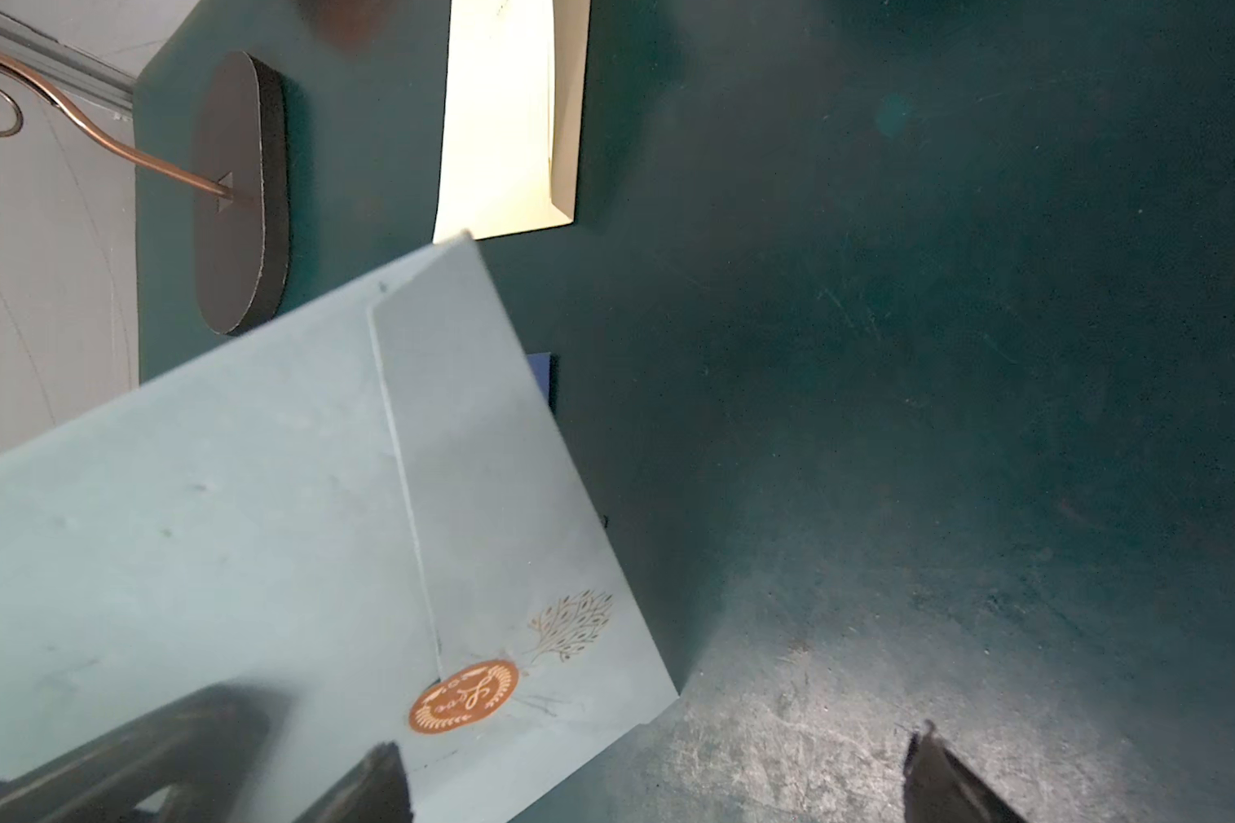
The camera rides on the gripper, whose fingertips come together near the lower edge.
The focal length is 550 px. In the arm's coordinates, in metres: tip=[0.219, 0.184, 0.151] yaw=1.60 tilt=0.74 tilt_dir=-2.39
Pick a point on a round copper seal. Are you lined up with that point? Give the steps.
Round copper seal: pixel (465, 698)
Going straight down, the gripper lands at: (835, 629)
Error right in the picture: about -0.079 m
Error up in the picture: about -0.008 m
Picture right, in the arm's axes = (cos(yaw), sin(yaw)) = (cos(1.60), sin(1.60)) = (-0.029, 1.000)
Picture up, in the arm's axes = (-sin(yaw), cos(yaw)) = (-1.000, -0.029)
Move = error right * picture right + error up * picture up = -0.079 * (-0.029, 1.000) + (-0.008) * (-1.000, -0.029) = (0.010, -0.079) m
Target = tip + move = (0.219, 0.184) + (0.010, -0.079) = (0.229, 0.105) m
Distance to move = sqrt(0.010^2 + (-0.079)^2) = 0.080 m
Lined up (within 0.02 m)? 0.080 >= 0.02, so no
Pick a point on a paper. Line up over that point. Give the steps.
Paper: pixel (314, 522)
Going straight down, the gripper lands at: (835, 629)
Error right in the picture: about -0.057 m
Error up in the picture: about 0.041 m
Picture right, in the arm's axes = (cos(yaw), sin(yaw)) = (cos(1.60), sin(1.60)) = (-0.029, 1.000)
Picture up, in the arm's axes = (-sin(yaw), cos(yaw)) = (-1.000, -0.029)
Move = error right * picture right + error up * picture up = -0.057 * (-0.029, 1.000) + 0.041 * (-1.000, -0.029) = (-0.039, -0.058) m
Target = tip + move = (0.219, 0.184) + (-0.039, -0.058) = (0.180, 0.126) m
Distance to move = sqrt((-0.039)^2 + (-0.058)^2) = 0.070 m
Lined up to begin with (within 0.02 m)? 0.070 >= 0.02, so no
